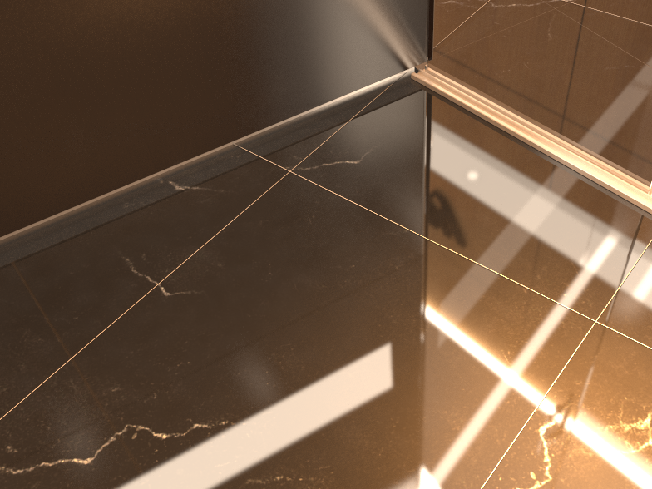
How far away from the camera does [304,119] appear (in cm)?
245

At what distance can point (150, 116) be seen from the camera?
6.92 feet

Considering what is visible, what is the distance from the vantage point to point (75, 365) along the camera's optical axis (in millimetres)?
1844

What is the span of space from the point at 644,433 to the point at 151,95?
1517 mm

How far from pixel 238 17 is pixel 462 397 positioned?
118cm

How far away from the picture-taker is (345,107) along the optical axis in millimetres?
2472

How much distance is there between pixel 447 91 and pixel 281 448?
136 centimetres

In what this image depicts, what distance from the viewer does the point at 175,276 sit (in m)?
2.02

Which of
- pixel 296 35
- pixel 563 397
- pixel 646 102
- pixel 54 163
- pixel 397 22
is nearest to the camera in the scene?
pixel 563 397

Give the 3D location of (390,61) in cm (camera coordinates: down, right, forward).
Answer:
(-60, 21, 244)

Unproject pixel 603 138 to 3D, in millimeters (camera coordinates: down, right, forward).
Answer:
(-299, 783, 2075)

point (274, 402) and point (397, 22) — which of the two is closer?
point (274, 402)

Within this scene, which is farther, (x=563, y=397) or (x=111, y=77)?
(x=111, y=77)

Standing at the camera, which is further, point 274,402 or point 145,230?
point 145,230

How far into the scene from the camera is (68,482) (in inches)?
64.0

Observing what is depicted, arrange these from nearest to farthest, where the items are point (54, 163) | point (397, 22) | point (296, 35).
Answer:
1. point (54, 163)
2. point (296, 35)
3. point (397, 22)

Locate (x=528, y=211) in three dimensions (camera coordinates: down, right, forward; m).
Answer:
(-0.09, 0.57, 2.07)

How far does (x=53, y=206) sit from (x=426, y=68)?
131cm

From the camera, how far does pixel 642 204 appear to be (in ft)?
6.66

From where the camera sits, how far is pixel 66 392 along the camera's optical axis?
1790 millimetres

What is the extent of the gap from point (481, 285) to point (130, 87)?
3.53ft

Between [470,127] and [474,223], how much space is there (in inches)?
16.7

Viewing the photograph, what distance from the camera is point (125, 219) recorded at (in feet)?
7.19
